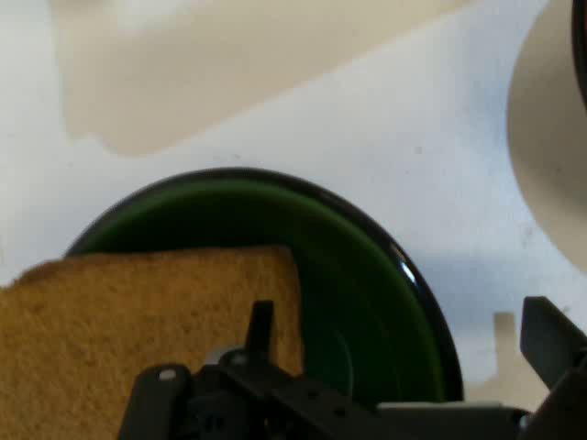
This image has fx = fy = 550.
Is the point at (x=280, y=322) farther from the camera than the point at (x=299, y=128), or is it the other way around?
=> point at (x=299, y=128)
When you look at this photo, can you tell me which of the two, the point at (x=169, y=345) or the point at (x=254, y=161), is positioned farther away from the camera that took it?
=> point at (x=254, y=161)
please estimate depth for the point at (x=536, y=55)
(in inches) Leave out the unit.
=> 8.8
how far between the point at (x=408, y=214) and the point at (x=254, y=161)
(in inches) Leave out the unit.
=> 2.9
